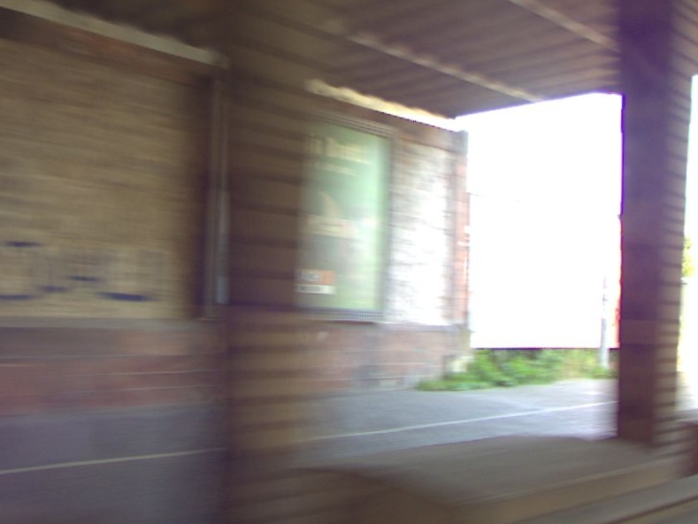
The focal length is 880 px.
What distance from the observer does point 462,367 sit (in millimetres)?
14975

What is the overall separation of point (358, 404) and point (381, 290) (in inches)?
103

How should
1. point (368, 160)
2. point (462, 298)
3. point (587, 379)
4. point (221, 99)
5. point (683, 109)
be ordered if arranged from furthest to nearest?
1. point (587, 379)
2. point (462, 298)
3. point (368, 160)
4. point (683, 109)
5. point (221, 99)

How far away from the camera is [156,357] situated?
10.3 m

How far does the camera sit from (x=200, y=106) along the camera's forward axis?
325 cm

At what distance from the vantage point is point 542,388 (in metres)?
14.9

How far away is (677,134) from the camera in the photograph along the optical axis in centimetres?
577

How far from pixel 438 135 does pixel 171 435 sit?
8265 mm

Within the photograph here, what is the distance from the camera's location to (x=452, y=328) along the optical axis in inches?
593

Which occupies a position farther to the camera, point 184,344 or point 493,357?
point 493,357

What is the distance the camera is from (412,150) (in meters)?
14.5

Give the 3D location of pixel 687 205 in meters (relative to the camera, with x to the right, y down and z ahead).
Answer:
(2.00, -0.31, 5.81)

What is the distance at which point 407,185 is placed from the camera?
14.4 m

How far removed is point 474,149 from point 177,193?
21.9ft

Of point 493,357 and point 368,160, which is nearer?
point 368,160

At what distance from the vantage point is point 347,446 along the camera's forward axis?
8258 mm

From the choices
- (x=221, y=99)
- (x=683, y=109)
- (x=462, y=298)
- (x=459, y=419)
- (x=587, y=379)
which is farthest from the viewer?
(x=587, y=379)

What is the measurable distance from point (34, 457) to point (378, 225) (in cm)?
776

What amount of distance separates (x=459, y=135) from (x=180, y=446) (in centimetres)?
928

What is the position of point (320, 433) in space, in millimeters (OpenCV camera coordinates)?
(-299, 1671, 8914)

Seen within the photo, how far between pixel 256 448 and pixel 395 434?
1882 millimetres

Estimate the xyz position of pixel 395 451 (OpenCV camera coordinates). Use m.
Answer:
(0.40, 1.66, 8.08)

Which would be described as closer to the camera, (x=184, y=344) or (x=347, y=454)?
(x=347, y=454)
